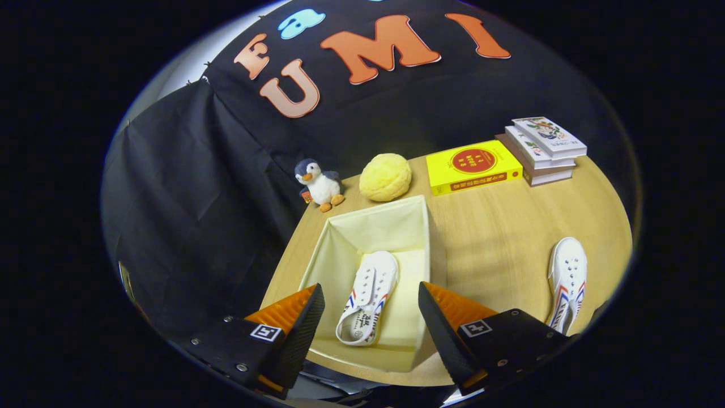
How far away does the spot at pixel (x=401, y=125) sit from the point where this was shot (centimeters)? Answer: I'd say 67.1 cm.
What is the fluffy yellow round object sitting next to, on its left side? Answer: It is next to a plush penguin.
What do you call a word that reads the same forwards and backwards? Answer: It is called a palindrome.
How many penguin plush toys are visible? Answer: There is one penguin plush toy.
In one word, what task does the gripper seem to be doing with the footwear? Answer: Packing
